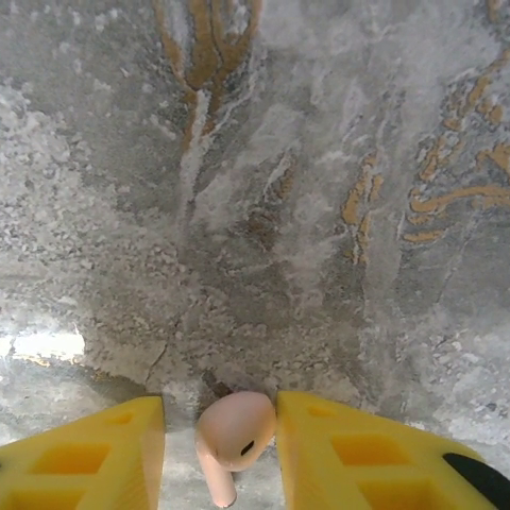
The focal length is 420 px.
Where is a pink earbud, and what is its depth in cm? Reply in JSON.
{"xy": [236, 427], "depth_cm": 8.6}
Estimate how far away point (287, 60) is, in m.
0.068
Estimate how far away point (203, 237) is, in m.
0.079
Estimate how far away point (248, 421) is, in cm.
8.7
